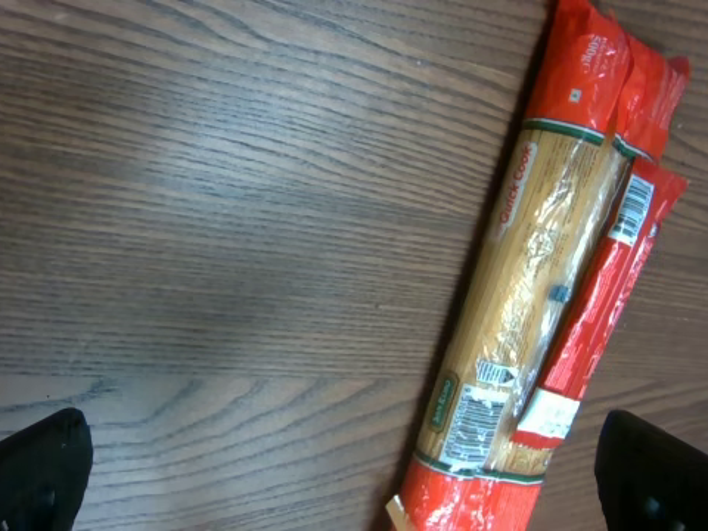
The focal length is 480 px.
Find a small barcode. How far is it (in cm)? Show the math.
Location: (634, 205)
Edges: (621, 240), (644, 180)
Span in the image = √((644 - 621)² + (240 - 180)²) = 64 px
Real span ≈ 3.2 cm
Distance = focal length · real span / span in the image = 480 · 3.2 / 64 = 24.0 cm
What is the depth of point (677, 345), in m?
0.340
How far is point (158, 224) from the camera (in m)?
0.197
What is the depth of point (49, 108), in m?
0.174
